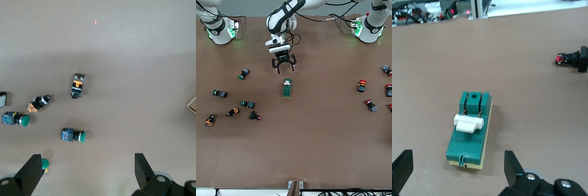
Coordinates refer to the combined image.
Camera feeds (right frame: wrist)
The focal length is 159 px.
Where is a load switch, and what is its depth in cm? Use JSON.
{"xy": [469, 130], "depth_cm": 19.4}
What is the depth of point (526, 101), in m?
0.28
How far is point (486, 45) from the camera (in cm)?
46.5
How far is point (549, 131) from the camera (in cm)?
23.1
